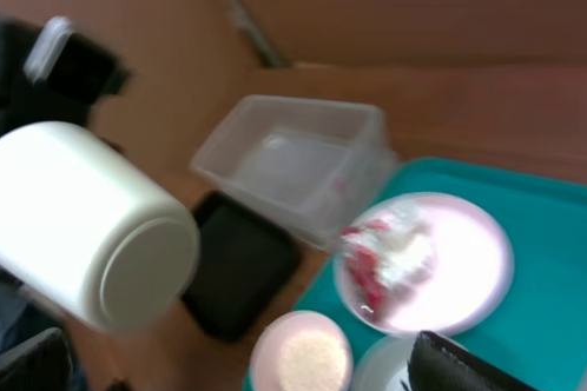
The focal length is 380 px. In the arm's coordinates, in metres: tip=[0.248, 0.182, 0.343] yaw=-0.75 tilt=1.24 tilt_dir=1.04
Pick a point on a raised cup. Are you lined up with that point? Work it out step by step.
Raised cup: pixel (77, 224)
Going straight down, the gripper lands: below the image
Gap right in the image ≈ -0.067 m
Gap up in the image ≈ 0.060 m
Image right, in the arm's axes = (cos(yaw), sin(yaw)) = (cos(-0.75), sin(-0.75)) = (0.732, -0.682)
Image up, in the arm's axes = (-sin(yaw), cos(yaw)) = (0.682, 0.732)
Move = gap right · image right + gap up · image up = -0.067 · (0.732, -0.682) + 0.060 · (0.682, 0.732) = (-0.008, 0.090) m
Target = tip + move = (0.248, 0.182) + (-0.008, 0.090) = (0.240, 0.272) m
Distance to move = √((-0.008)² + 0.090²) = 0.090 m
Lined up (within 0.02 m)? 0.090 ≥ 0.02, so no
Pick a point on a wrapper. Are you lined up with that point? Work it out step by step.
Wrapper: pixel (369, 273)
Going straight down, the gripper lands: below the image
Gap right in the image ≈ -0.026 m
Gap up in the image ≈ 0.205 m
Image right, in the arm's axes = (cos(yaw), sin(yaw)) = (cos(-0.75), sin(-0.75)) = (0.732, -0.682)
Image up, in the arm's axes = (-sin(yaw), cos(yaw)) = (0.682, 0.732)
Move = gap right · image right + gap up · image up = -0.026 · (0.732, -0.682) + 0.205 · (0.682, 0.732) = (0.121, 0.168) m
Target = tip + move = (0.248, 0.182) + (0.121, 0.168) = (0.369, 0.350) m
Distance to move = √(0.121² + 0.168²) = 0.207 m
Lined up (within 0.02 m)? 0.207 ≥ 0.02, so no
